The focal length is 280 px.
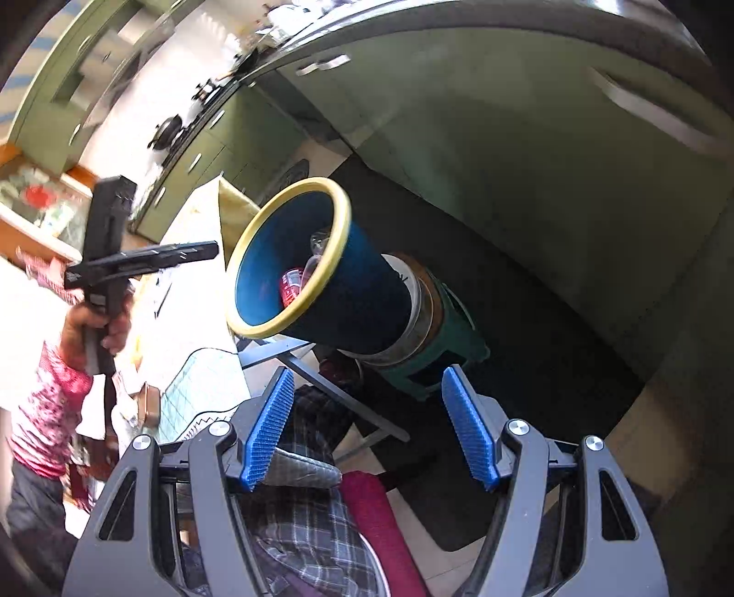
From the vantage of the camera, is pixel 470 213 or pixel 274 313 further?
pixel 470 213

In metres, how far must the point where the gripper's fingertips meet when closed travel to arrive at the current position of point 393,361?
0.423

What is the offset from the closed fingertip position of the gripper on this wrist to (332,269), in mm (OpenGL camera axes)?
(-33, 70, -154)

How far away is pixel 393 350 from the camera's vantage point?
51.0 cm

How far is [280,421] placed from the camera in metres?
0.097

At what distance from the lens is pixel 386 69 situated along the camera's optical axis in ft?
1.206

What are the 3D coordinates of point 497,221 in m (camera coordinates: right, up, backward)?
(0.317, 0.196, -0.605)

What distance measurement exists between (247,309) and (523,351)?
68.0cm

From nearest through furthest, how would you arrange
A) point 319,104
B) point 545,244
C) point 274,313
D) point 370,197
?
1. point 274,313
2. point 545,244
3. point 319,104
4. point 370,197

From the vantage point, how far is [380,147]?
81.9 cm

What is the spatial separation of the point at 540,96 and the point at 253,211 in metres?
0.638

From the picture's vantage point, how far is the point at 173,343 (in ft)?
1.172

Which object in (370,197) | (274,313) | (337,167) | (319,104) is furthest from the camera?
(337,167)

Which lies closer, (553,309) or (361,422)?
(553,309)

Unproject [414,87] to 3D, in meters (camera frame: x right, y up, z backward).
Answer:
(0.085, 0.363, -0.370)

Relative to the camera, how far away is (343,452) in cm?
87.2

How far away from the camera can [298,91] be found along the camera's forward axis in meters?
0.840

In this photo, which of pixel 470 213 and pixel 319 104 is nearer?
pixel 470 213

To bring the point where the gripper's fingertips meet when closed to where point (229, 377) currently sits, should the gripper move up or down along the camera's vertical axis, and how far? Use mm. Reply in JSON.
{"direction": "down", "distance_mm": 48}

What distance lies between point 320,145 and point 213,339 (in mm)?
1794

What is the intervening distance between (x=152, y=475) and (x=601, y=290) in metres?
0.621

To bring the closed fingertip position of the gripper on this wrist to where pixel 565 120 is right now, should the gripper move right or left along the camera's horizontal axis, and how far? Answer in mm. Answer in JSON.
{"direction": "right", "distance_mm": 215}

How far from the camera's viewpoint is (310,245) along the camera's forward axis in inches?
18.15

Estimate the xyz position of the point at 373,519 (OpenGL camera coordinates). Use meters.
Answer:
(0.014, -0.344, -0.355)

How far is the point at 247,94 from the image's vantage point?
1.336 m

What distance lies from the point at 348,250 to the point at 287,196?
165 mm

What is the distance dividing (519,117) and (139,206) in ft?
7.090
